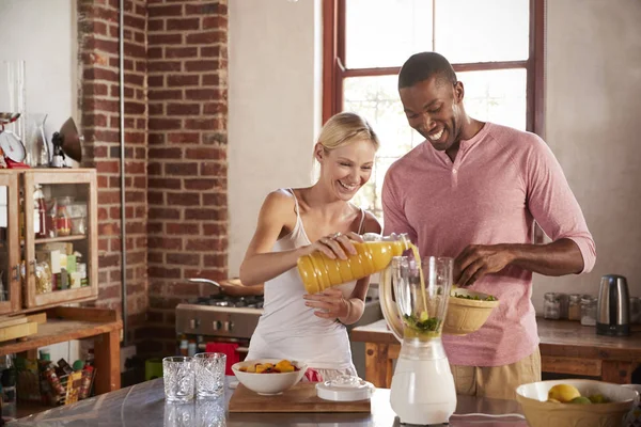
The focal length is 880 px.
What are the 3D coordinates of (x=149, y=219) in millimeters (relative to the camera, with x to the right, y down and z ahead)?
(-956, 33, 4922)

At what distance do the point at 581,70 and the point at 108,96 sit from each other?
2.35m

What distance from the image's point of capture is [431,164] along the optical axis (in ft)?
8.22

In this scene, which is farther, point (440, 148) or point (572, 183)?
point (572, 183)

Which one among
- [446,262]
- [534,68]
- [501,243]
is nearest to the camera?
[446,262]

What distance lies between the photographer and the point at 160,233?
16.0 ft

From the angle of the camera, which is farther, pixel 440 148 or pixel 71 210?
pixel 71 210

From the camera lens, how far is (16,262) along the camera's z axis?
372cm

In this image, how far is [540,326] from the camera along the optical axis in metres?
3.89

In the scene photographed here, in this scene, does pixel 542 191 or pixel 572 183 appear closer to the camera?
pixel 542 191

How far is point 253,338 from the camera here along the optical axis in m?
2.64

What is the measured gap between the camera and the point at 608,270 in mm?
4031

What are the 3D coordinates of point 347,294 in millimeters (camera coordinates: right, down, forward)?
(81, 238, 2607)

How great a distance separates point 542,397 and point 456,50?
2.90m

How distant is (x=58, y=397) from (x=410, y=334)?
2.46 meters

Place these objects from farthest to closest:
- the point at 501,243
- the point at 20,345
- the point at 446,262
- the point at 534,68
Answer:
the point at 534,68 > the point at 20,345 > the point at 501,243 > the point at 446,262

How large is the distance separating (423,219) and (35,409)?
222 centimetres

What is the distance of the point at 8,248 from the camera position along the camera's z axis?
3.70 meters

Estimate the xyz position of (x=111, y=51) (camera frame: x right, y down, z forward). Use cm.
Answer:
(-108, -84, 458)

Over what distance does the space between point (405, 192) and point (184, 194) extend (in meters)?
2.51

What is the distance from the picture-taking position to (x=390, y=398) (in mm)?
1903

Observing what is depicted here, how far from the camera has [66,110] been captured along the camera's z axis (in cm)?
443

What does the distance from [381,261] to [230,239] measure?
2.85m
